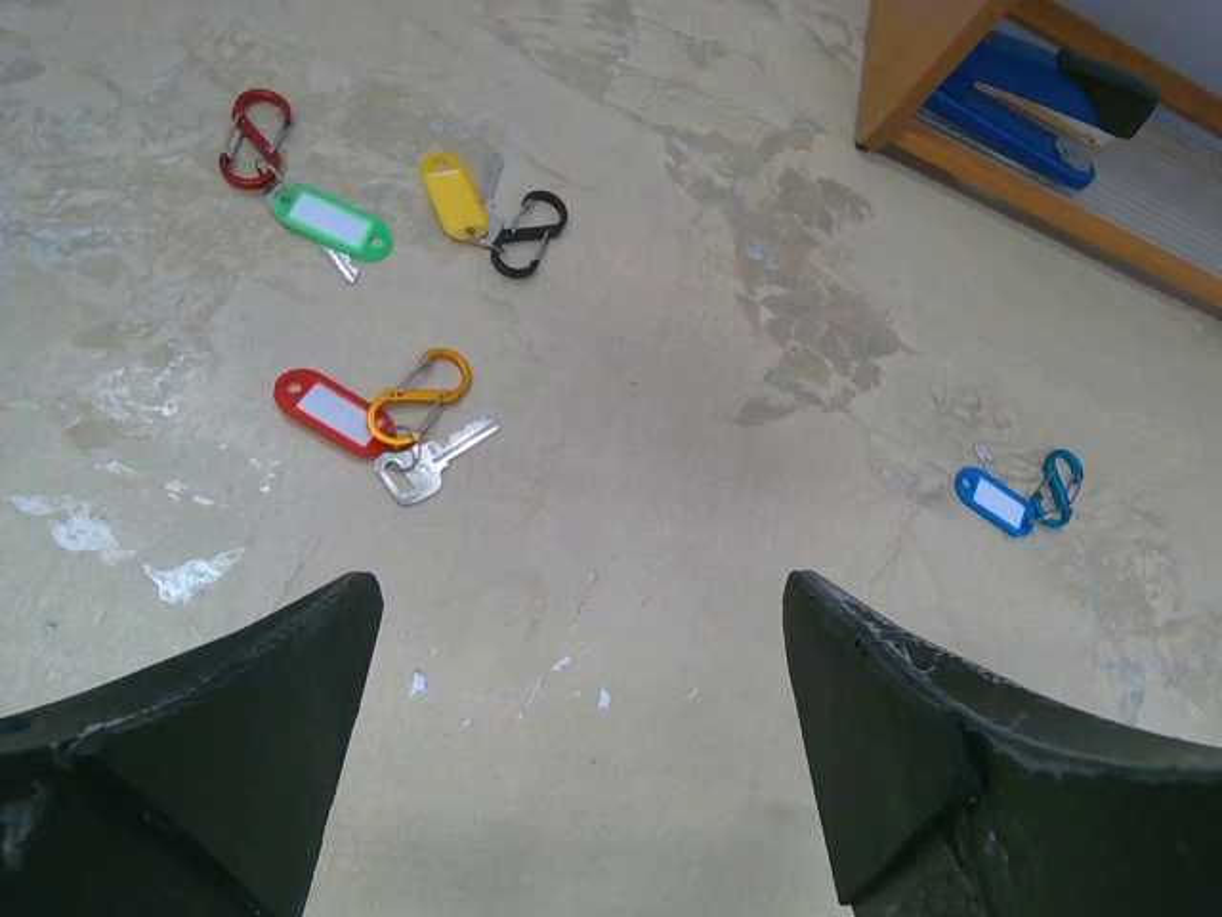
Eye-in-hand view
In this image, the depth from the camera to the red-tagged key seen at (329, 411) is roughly 28.6 centimetres.
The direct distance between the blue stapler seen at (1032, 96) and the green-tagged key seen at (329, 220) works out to 40.7 centimetres.
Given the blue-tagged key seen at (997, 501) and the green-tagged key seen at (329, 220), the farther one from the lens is the blue-tagged key.
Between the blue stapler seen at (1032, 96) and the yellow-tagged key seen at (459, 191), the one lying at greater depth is the blue stapler.
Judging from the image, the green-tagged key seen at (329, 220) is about 5.1 centimetres long.
